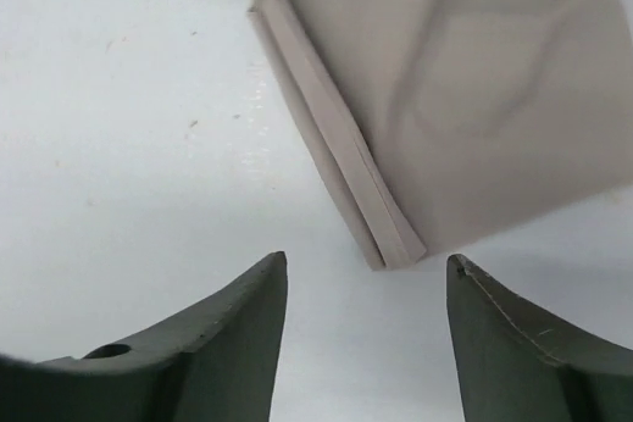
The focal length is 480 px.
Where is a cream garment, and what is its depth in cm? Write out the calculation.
Position in the image: (451, 54)
Edge pixels: (288, 105), (622, 9)
Size in the image = √((622 - 288)² + (105 - 9)²) = 348 px
True size ≈ 14.6 cm
Distance = focal length · true size / size in the image = 480 · 14.6 / 348 = 20.1 cm
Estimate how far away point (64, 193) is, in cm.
22.6
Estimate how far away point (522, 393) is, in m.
0.076
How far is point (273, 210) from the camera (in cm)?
21.8
